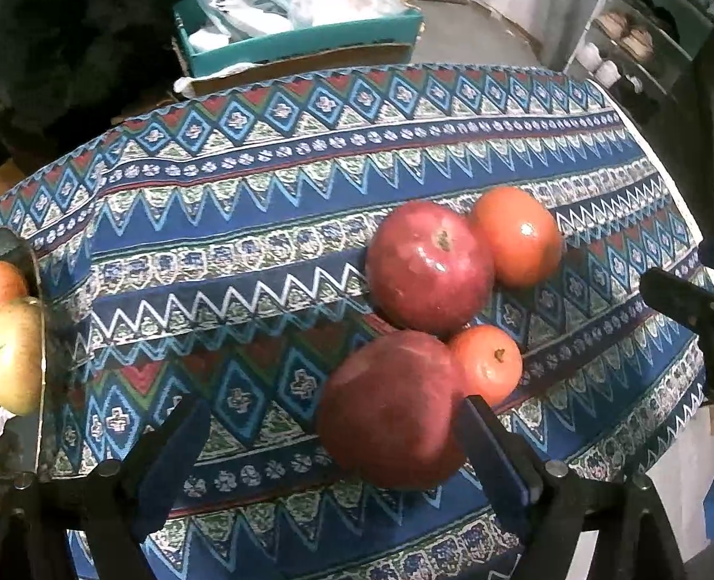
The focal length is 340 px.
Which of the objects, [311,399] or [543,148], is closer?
[311,399]

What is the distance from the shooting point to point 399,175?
24.8cm

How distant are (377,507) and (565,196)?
0.976 ft

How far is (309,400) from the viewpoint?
0.176m

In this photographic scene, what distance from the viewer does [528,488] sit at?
64 millimetres

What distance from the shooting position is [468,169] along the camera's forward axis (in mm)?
261

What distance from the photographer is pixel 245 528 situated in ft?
0.443

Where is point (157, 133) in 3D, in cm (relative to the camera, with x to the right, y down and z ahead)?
(-15.5, -12.7, 21.5)

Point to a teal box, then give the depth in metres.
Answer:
[301,41], 0.361 metres

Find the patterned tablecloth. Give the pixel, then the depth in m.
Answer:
(251, 191), 0.221 m

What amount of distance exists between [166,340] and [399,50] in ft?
1.711

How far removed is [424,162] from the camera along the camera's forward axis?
0.256m

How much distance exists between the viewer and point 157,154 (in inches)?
8.11

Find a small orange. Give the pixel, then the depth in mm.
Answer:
(486, 365), 157 mm

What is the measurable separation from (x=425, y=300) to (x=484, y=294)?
3.4cm

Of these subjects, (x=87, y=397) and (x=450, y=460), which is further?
(x=87, y=397)

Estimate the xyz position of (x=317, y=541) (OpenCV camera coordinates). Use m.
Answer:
(-0.018, 0.130, 0.140)

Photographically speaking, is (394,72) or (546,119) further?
(546,119)

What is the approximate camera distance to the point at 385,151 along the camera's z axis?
0.253 meters

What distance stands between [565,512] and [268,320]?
172 millimetres
